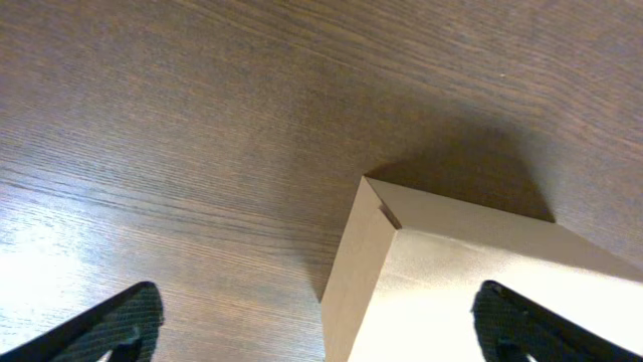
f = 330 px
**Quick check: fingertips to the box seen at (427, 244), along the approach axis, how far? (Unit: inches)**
About 3.1 in

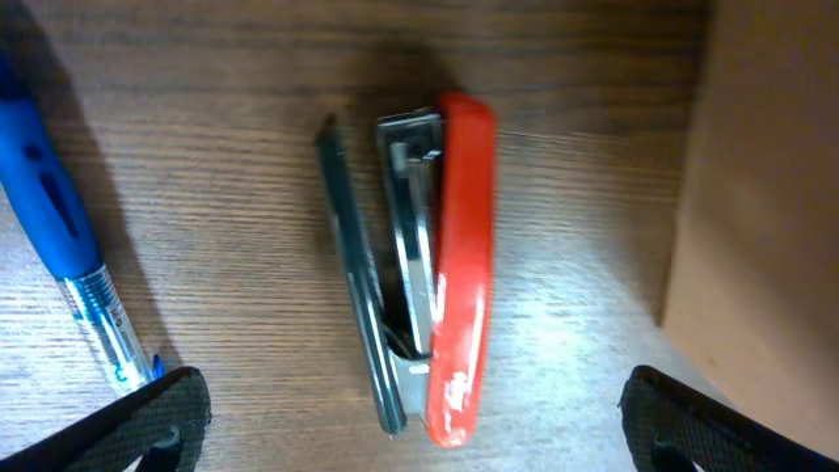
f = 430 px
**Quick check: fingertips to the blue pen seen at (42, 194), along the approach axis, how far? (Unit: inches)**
About 0.7 in

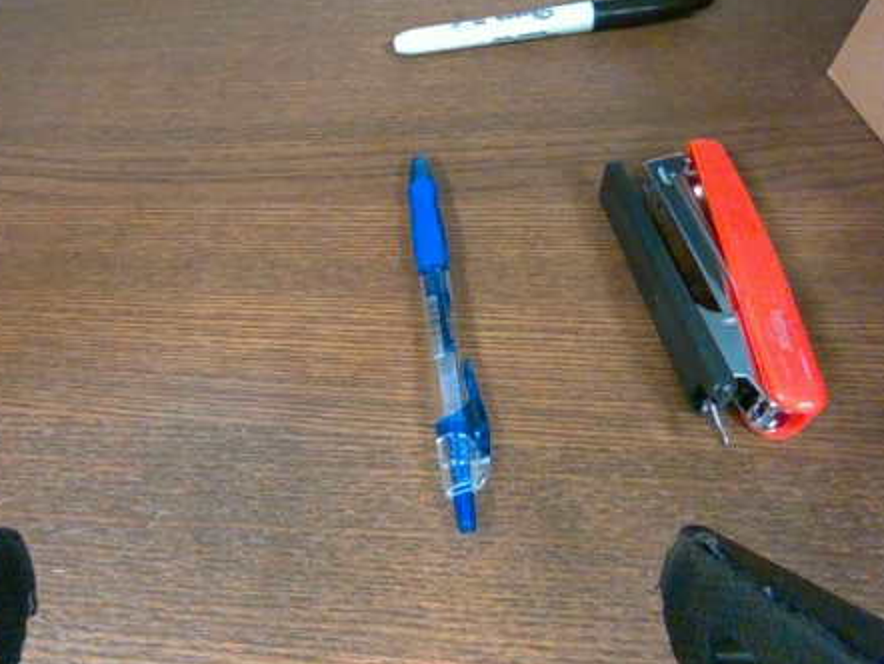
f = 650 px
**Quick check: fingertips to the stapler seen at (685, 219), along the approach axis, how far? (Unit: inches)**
About 5.3 in

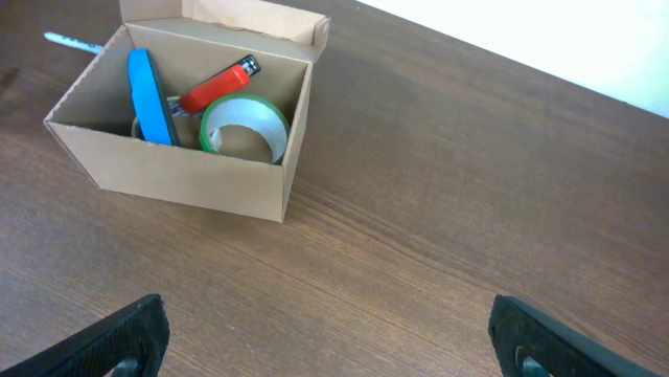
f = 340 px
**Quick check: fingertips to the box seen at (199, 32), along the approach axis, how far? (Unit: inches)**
About 12.6 in

